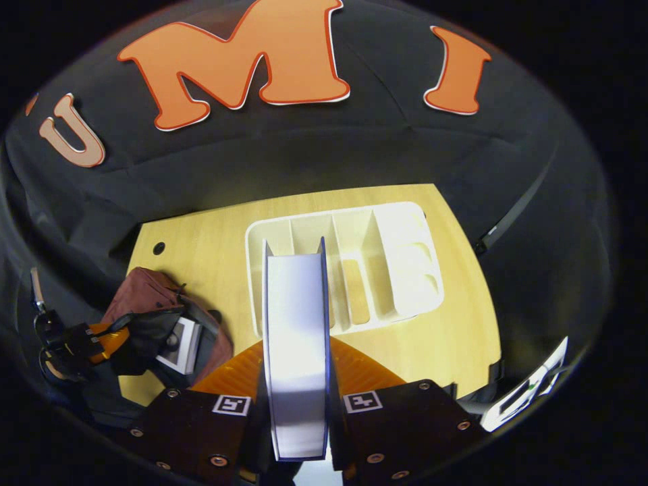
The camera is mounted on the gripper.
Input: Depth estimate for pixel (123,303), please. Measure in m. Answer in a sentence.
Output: The camera is separated from pixel (123,303) by 0.358 m.
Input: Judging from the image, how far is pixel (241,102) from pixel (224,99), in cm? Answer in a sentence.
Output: The actual distance between pixel (241,102) and pixel (224,99) is close to 3.0 cm.
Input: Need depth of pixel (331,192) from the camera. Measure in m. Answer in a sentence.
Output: From the lens, pixel (331,192) is about 0.668 m away.
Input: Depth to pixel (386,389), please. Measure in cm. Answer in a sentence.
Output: Looking through the camera, pixel (386,389) is about 6.6 cm away.
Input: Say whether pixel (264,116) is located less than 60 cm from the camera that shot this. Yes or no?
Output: Yes.
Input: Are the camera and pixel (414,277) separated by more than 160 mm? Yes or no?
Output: Yes.
